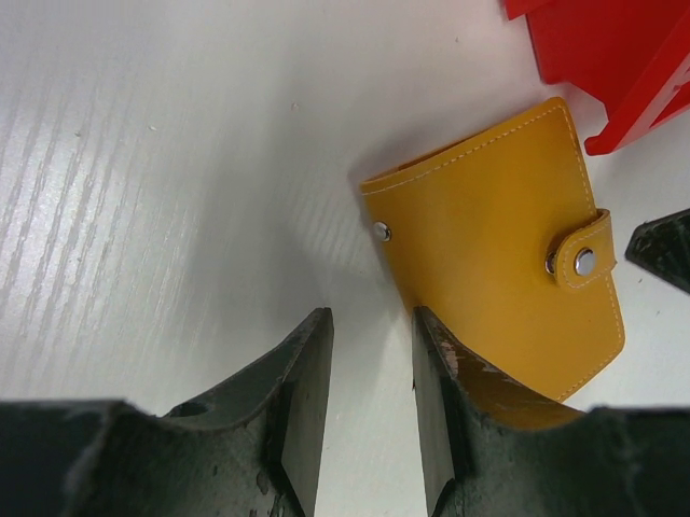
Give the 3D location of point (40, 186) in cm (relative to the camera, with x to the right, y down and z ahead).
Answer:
(-7.8, -1.8, 12.4)

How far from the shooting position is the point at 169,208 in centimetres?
13.4

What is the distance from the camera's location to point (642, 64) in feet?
0.398

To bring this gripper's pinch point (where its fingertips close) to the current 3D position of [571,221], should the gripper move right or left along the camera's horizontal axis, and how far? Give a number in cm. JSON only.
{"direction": "right", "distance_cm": 7.2}

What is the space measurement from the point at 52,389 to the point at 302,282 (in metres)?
0.075

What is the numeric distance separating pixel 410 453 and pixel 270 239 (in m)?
0.096

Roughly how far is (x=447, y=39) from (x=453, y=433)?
0.129m

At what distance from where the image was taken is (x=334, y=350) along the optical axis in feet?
0.514

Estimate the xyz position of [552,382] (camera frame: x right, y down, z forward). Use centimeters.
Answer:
(7.8, 4.7, 16.9)

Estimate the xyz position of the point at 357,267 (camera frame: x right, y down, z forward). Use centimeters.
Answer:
(0.4, 0.3, 15.4)

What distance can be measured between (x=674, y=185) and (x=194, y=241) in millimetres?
198

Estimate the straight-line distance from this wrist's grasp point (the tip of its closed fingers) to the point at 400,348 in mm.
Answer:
23

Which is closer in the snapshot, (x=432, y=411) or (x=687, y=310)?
(x=432, y=411)

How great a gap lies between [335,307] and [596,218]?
0.099m

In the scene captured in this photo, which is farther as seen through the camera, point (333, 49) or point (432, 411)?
point (333, 49)

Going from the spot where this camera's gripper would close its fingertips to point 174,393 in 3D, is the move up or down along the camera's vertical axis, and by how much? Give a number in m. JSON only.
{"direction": "down", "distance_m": 0.022}

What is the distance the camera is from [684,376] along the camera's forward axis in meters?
0.215

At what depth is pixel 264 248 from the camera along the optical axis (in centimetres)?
14.4

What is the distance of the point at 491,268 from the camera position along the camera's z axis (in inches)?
5.92

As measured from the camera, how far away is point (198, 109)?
13.2 cm

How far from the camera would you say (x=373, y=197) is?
0.141m

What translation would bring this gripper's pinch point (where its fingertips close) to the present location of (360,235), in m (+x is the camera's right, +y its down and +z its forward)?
(-0.003, -0.027, 0.004)

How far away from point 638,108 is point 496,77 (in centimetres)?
5.0

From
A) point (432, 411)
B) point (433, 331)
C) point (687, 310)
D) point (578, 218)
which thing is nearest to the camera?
point (432, 411)

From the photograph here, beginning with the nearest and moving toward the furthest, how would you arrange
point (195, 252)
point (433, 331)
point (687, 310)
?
point (433, 331) < point (195, 252) < point (687, 310)

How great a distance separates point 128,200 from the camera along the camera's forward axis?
13.1 centimetres
